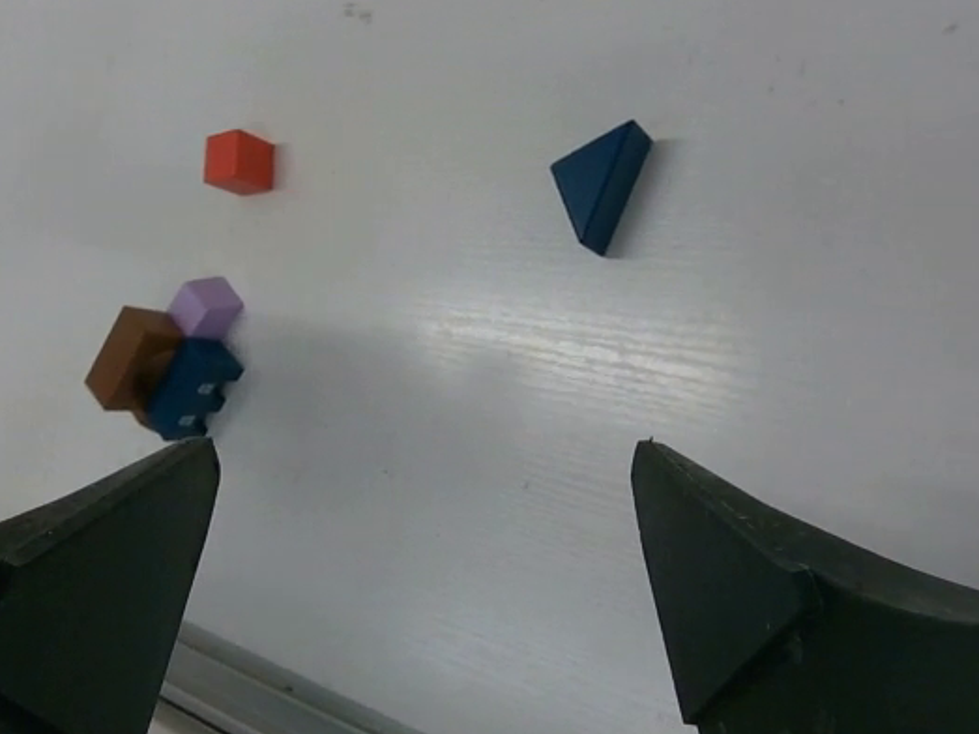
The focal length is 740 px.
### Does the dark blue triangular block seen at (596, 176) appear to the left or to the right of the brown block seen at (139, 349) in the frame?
Right

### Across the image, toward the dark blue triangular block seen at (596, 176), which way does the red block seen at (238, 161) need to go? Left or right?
Right

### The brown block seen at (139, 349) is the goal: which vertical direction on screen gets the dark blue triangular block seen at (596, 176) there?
Down

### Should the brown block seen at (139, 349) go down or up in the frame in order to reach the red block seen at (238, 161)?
Up

